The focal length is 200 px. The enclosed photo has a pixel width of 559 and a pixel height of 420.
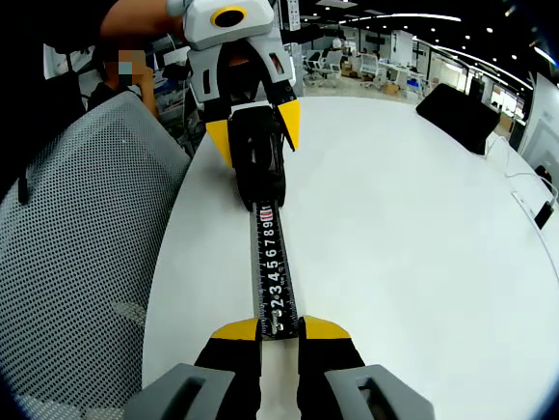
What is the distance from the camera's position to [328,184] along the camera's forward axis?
0.724 feet

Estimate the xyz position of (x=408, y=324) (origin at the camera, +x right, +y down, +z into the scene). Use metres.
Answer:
(0.094, 0.083, 0.110)

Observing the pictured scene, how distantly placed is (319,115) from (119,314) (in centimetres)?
44.6

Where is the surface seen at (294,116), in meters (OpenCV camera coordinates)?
(0.014, -0.088, 0.177)

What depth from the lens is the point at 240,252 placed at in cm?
16.8

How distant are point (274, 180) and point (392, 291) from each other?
13.8 centimetres

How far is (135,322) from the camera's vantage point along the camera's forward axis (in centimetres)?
13.8

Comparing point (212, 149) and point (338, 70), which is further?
point (338, 70)

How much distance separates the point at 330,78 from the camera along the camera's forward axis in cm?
319.8

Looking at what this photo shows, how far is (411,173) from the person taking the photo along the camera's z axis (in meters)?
0.230

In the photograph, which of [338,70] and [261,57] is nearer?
[261,57]

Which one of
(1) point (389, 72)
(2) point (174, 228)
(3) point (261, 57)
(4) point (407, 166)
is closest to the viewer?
(3) point (261, 57)

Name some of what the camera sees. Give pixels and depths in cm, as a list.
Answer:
- blade [270, 276]: 13.7 cm

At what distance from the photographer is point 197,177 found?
0.255m

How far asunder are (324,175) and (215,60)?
175mm

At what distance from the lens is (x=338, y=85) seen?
3013 mm

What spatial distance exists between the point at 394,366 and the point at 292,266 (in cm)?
11.1

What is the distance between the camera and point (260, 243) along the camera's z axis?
159 millimetres
